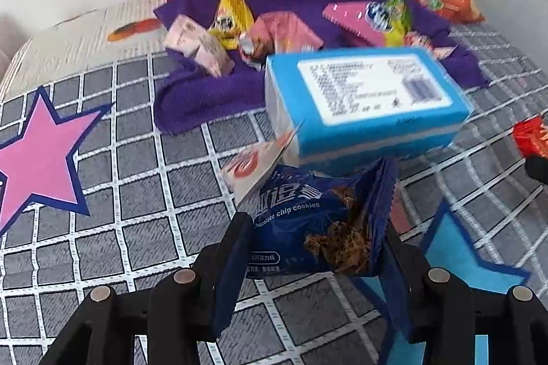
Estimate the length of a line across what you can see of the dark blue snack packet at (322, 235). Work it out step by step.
True span ≈ 3.7 cm
Opposite edges: (321, 177), (323, 271)
Span in pixels = √((323 - 321)² + (271 - 177)²) = 94 px
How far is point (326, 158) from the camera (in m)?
0.197
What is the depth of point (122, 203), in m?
0.184
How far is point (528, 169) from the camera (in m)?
0.174
